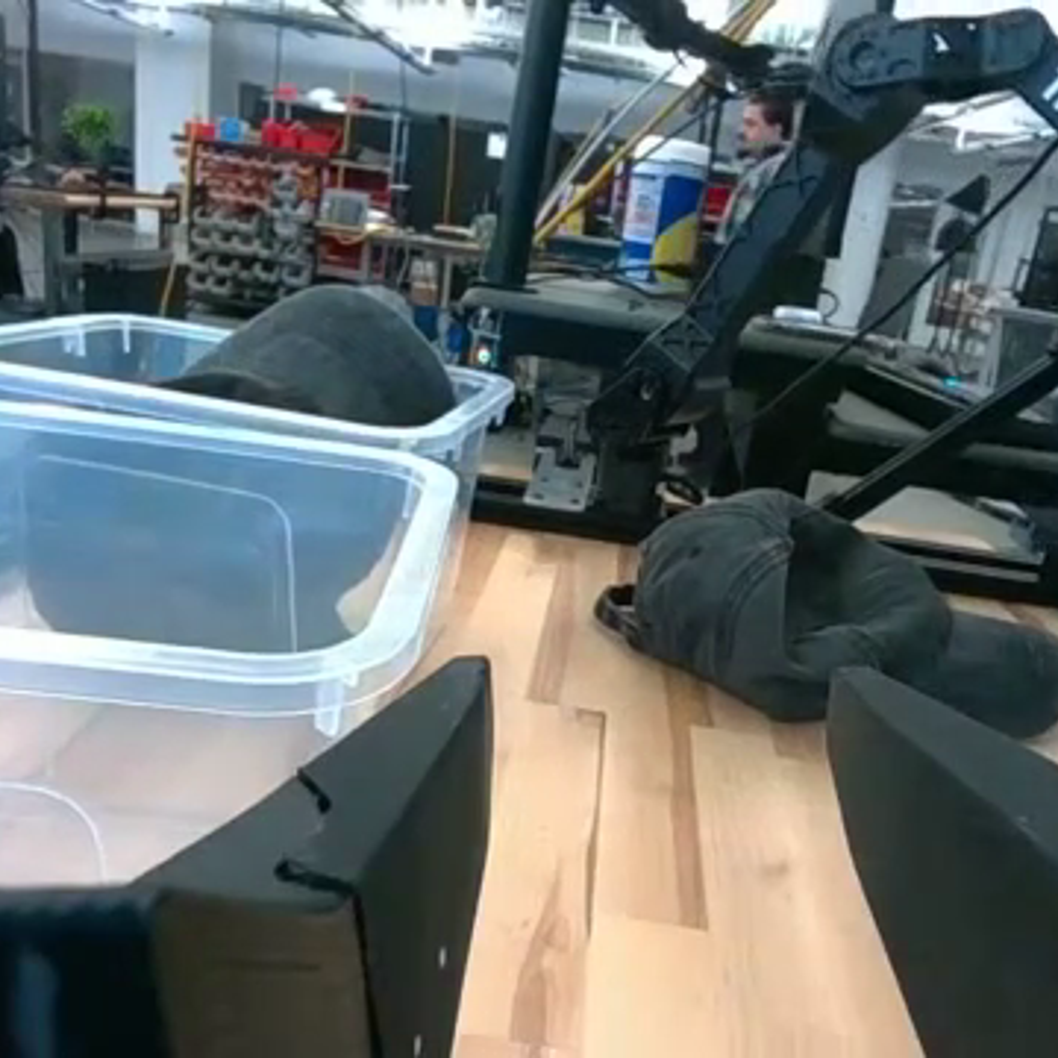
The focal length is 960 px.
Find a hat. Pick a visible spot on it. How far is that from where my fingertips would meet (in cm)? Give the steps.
Where the fingertips would meet: pixel (675, 705), depth ≈ 11.0 cm
Hat: pixel (777, 601), depth ≈ 50.9 cm
Ahead = object depth - fingertip depth = 50.9 - 11.0 = 39.9 cm
Right of the fingertips ≈ 9.1 cm
Down from the fingertips ≈ 1.4 cm
Total distance = sqrt(ahead^2 + right^2 + down^2) = sqrt(39.9^2 + 9.1^2 + 1.4^2) = 40.9 cm
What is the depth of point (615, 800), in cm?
44.6
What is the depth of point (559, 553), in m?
0.734
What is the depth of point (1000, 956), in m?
0.074
